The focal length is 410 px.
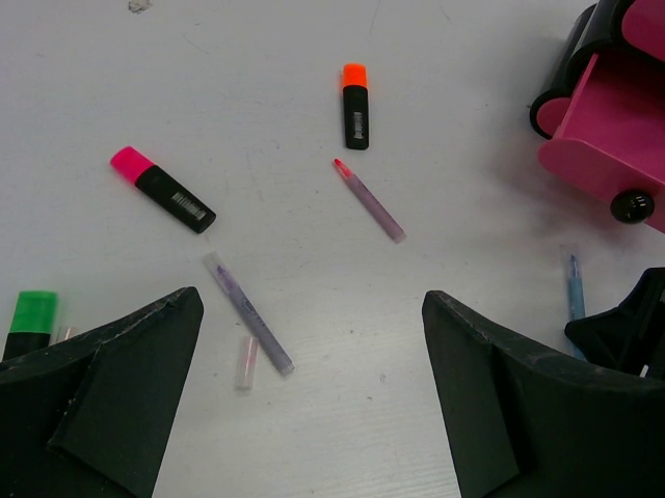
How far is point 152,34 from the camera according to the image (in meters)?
0.44

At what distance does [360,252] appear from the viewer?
376 mm

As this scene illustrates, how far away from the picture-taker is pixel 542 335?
0.37 metres

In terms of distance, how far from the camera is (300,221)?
14.93 inches

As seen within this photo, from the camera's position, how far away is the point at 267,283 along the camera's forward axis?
351 mm

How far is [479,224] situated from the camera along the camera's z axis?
16.07 inches

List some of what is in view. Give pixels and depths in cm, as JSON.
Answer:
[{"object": "purple pen", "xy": [250, 314], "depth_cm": 33.4}, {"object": "pink pen", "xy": [369, 200], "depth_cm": 39.2}, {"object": "pink-capped highlighter", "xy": [161, 187], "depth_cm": 35.4}, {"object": "orange-capped highlighter", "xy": [355, 104], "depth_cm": 42.6}, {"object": "green-capped highlighter", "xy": [31, 321], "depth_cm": 29.7}, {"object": "small pale pink cap", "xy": [246, 361], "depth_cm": 32.2}]

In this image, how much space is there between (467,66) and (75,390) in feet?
1.77

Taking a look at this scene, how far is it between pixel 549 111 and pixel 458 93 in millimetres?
100

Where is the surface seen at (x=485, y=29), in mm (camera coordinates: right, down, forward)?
(212, -295, 532)

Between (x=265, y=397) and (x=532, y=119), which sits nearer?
(x=265, y=397)

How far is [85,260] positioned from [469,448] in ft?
1.09

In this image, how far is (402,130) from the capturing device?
442mm

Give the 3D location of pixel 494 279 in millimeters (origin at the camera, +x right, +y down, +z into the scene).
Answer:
(161, 25, 386)

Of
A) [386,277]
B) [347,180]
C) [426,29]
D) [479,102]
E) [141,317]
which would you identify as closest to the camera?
[141,317]

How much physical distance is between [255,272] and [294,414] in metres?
0.12

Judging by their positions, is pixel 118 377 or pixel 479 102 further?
pixel 479 102

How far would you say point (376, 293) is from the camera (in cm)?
36.3
